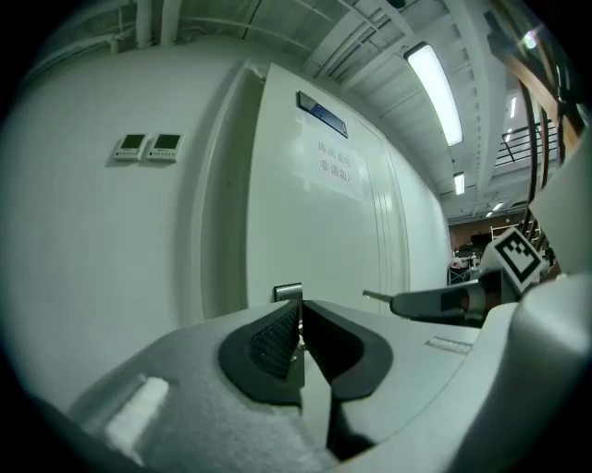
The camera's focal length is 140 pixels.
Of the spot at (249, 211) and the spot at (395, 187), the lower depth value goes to the spot at (249, 211).
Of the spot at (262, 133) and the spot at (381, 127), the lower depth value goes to the spot at (262, 133).
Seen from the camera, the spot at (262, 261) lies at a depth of 28.6 cm.
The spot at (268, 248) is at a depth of 29.8 cm.
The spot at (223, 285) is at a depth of 28.6 cm.
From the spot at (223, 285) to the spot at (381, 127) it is 155.6 cm.
